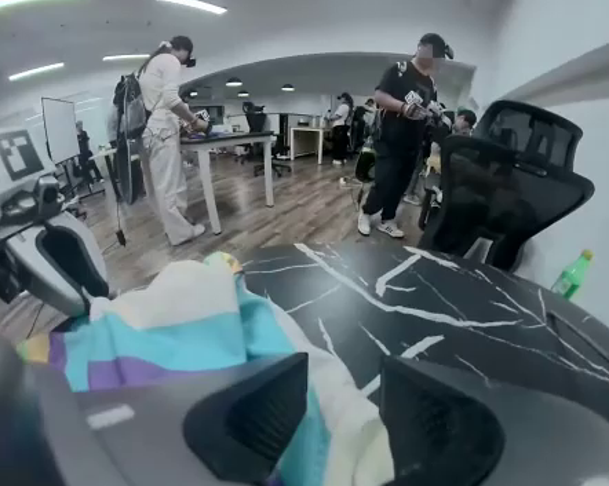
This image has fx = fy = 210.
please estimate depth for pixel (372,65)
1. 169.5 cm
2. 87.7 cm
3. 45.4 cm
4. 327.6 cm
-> 4
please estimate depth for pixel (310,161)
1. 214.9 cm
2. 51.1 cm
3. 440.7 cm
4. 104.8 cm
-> 3
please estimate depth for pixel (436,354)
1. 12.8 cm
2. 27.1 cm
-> 1
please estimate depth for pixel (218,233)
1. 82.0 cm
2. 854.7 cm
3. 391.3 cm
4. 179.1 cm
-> 4
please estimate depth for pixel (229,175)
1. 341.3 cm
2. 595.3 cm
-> 1
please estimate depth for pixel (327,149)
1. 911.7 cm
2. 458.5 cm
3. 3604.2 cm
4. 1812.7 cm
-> 2
